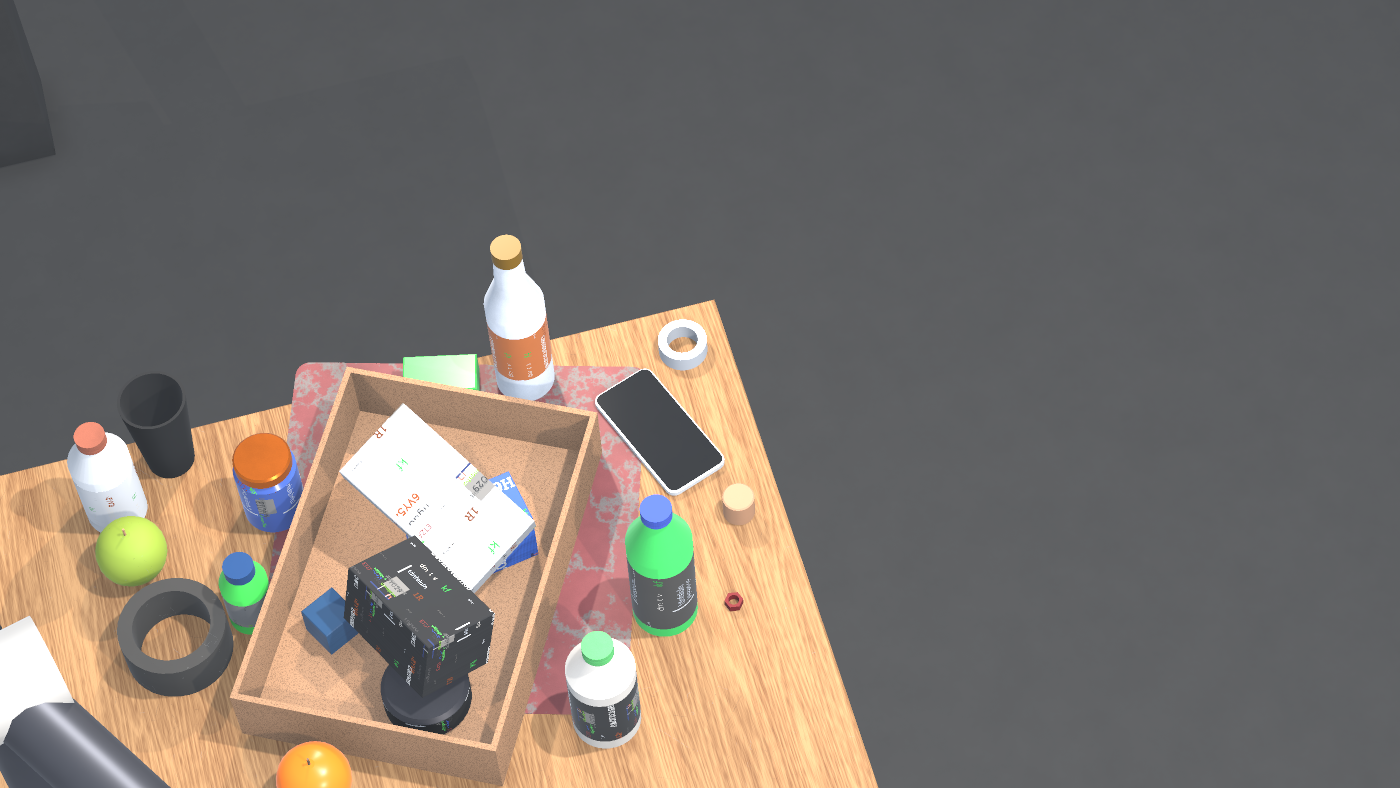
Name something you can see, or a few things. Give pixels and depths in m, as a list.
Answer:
- cup (158,421): 3.147 m

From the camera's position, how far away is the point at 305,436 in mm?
3173

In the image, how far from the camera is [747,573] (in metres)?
3.07

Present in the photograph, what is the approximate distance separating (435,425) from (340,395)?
11.3 cm

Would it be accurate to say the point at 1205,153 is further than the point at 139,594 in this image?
Yes

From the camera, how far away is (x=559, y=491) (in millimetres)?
3123

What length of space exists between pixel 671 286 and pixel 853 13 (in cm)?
52.9

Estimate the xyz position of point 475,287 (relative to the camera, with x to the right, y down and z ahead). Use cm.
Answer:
(-30.1, -14.3, 418.2)

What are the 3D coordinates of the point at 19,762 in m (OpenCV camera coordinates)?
(-0.557, 0.302, 2.553)

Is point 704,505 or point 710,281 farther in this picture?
point 710,281

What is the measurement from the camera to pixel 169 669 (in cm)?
298.0

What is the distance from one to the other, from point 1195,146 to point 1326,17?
0.30 m

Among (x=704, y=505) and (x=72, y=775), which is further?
(x=704, y=505)

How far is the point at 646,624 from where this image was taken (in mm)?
3023

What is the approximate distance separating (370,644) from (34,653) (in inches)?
20.74

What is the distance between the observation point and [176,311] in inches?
164.50

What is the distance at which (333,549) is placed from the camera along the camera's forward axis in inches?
121.92

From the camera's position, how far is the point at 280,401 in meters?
4.09
